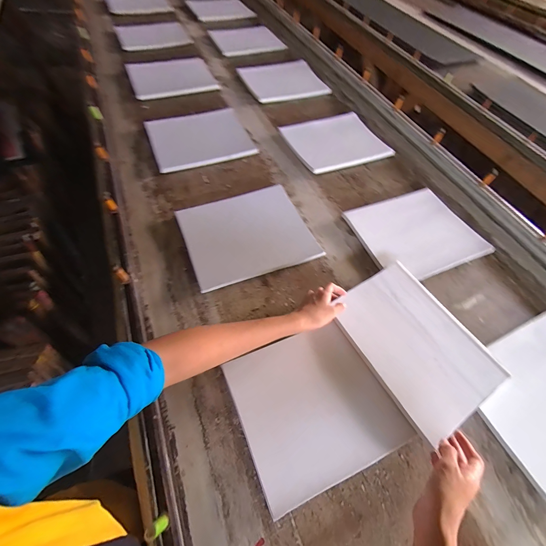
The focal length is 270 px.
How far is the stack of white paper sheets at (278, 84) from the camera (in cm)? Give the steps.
Endpoints: (237, 69), (331, 92)
True size ≈ 35.6 cm
Size in pixels = √((331 − 237)² + (92 − 69)²) = 97 px
Depth = focal length × true size ÷ size in pixels = 270 × 35.6 ÷ 97 = 99.1 cm
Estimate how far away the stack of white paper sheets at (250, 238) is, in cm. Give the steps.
Endpoints: (188, 254), (302, 219)
True size ≈ 27.0 cm
Size in pixels = √((302 − 188)² + (254 − 219)²) = 119 px
Depth = focal length × true size ÷ size in pixels = 270 × 27.0 ÷ 119 = 61.3 cm
